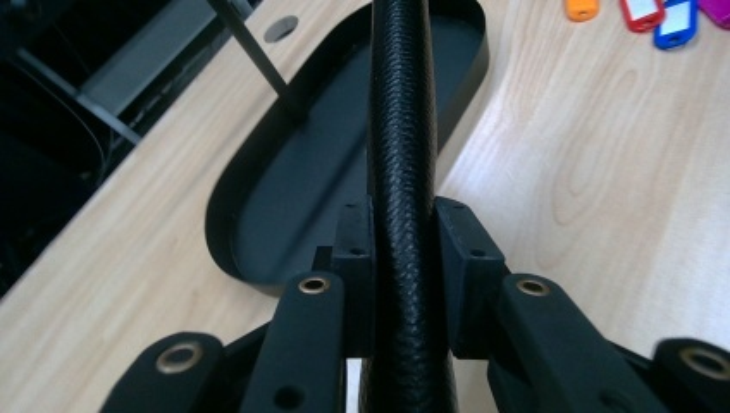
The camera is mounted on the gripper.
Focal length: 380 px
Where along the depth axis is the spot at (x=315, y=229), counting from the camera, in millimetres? 281 mm.
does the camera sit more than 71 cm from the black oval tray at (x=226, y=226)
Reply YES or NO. NO.
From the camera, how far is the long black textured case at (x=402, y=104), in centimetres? 11.4 cm.
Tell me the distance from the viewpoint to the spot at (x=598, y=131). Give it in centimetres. 23.6 cm.
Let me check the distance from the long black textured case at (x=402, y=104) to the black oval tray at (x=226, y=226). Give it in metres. 0.232 m.
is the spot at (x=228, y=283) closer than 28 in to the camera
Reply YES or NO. YES.
